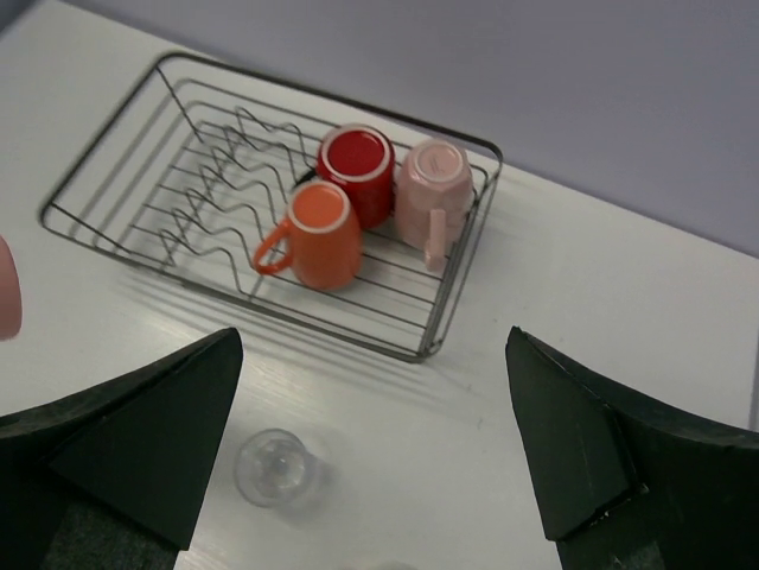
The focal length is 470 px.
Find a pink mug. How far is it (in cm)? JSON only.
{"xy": [8, 278], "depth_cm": 24.3}
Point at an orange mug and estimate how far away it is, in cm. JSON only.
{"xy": [320, 228], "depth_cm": 42.5}
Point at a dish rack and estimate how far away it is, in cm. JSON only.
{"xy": [185, 177], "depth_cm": 58.9}
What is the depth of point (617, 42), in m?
0.42
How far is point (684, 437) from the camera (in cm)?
6.5
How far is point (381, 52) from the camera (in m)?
0.55
